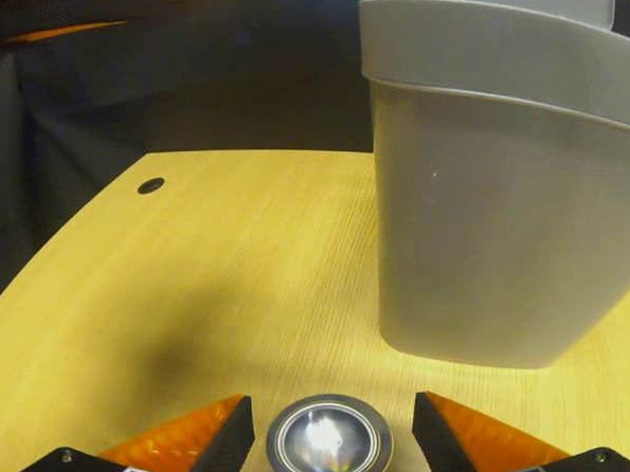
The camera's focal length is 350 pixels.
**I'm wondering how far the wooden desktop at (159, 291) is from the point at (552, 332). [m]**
0.403 m.

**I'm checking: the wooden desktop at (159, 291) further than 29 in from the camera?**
No.

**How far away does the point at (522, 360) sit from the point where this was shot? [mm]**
243 mm.

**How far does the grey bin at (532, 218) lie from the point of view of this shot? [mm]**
156 mm.

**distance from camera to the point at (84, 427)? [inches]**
8.9 in.

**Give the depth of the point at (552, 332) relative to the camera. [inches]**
8.3 in.

